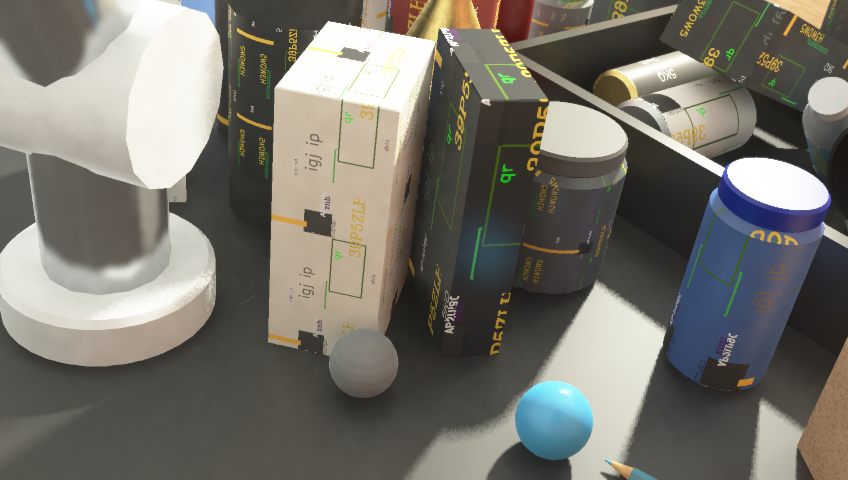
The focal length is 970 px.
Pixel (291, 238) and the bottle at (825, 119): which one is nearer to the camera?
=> pixel (291, 238)
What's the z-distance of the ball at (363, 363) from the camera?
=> approx. 539 millimetres
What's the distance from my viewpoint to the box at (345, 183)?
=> approx. 519 millimetres
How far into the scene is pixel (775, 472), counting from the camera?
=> approx. 551 millimetres
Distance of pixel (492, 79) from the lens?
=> approx. 521 millimetres
